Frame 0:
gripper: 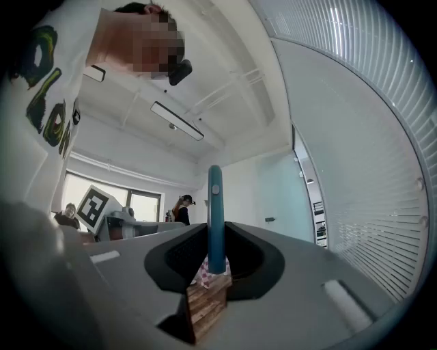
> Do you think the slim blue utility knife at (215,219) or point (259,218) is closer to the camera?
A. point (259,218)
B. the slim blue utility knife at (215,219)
B
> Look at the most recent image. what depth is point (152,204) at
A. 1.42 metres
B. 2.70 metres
B
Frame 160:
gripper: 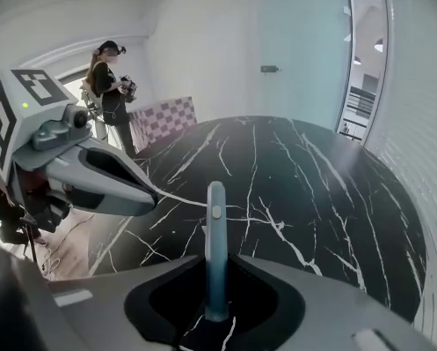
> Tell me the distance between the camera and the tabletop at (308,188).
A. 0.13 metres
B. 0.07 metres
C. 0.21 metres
C
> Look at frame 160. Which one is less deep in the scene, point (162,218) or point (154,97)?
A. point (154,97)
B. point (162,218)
B
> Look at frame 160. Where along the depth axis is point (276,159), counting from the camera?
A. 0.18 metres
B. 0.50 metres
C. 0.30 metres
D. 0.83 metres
C
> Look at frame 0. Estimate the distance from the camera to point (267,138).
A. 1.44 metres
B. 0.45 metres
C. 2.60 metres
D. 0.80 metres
C
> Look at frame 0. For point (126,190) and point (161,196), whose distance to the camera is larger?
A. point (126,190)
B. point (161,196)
B
